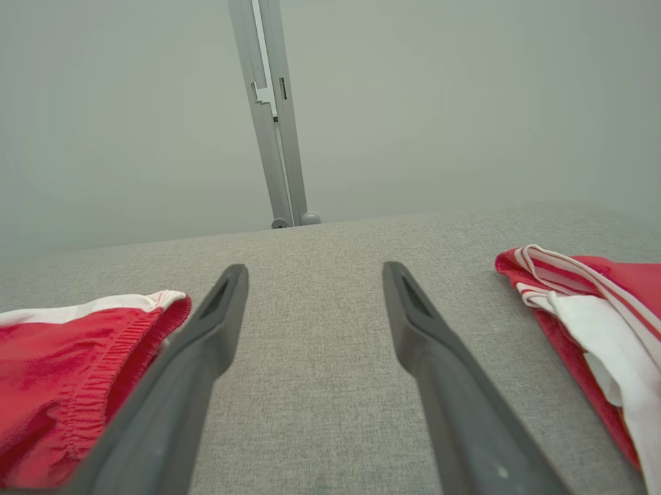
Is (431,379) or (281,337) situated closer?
(431,379)

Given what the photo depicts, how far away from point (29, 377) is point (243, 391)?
0.117 m

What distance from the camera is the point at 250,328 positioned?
0.254 meters

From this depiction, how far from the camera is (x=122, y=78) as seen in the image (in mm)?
562

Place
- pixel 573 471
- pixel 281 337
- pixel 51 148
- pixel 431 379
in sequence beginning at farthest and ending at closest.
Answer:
pixel 51 148 > pixel 281 337 > pixel 573 471 > pixel 431 379

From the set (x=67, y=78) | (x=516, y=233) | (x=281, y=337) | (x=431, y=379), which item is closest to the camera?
(x=431, y=379)

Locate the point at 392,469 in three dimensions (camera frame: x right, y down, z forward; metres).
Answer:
(0.030, 0.110, 0.170)

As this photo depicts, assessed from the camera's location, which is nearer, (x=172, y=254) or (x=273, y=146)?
(x=172, y=254)

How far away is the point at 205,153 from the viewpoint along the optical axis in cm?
63.9

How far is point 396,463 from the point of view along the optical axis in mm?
173

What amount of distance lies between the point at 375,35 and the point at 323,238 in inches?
15.24

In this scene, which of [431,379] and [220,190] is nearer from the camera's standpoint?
[431,379]

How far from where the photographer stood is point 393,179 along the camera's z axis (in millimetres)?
684

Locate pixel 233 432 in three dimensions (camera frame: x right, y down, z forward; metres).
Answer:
(-0.055, 0.105, 0.188)

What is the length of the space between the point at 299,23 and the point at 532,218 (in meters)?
0.455

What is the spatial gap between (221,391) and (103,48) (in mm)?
629

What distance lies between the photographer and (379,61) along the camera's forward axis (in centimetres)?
57.4

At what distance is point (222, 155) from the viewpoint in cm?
64.3

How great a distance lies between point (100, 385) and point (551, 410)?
23.2cm

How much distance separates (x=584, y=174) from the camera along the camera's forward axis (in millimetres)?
680

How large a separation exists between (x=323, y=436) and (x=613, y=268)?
221 millimetres

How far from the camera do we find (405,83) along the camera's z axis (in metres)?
0.592

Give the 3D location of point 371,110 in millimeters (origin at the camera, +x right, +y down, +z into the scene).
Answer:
(73, -247, 614)
